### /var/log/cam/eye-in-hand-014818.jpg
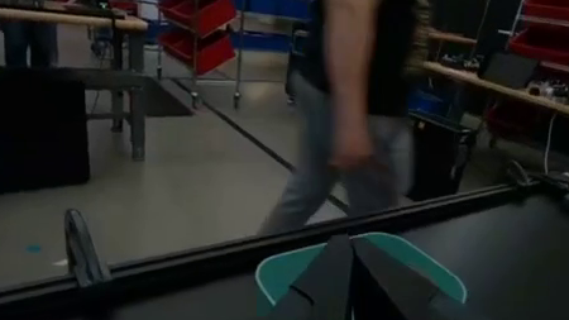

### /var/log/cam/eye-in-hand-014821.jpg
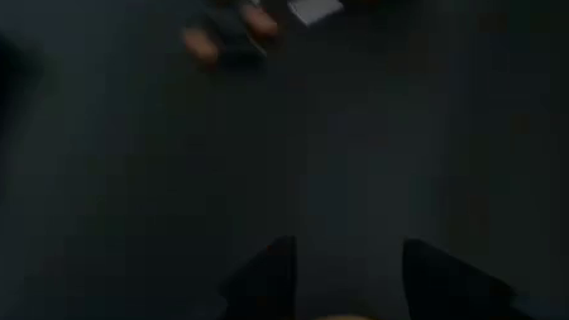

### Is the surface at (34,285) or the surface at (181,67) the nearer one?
the surface at (34,285)

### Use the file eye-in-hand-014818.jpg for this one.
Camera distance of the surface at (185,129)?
339cm

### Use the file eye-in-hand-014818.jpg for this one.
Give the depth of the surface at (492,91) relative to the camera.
270cm

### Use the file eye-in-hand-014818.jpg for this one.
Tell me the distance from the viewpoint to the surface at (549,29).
304cm

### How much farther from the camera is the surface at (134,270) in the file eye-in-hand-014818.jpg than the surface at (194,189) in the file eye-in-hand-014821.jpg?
8cm

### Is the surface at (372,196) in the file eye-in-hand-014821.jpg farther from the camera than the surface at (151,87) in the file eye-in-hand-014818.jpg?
no

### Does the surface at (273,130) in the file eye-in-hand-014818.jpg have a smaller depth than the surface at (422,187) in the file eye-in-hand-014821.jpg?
no

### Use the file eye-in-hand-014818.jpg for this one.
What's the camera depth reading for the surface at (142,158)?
274cm

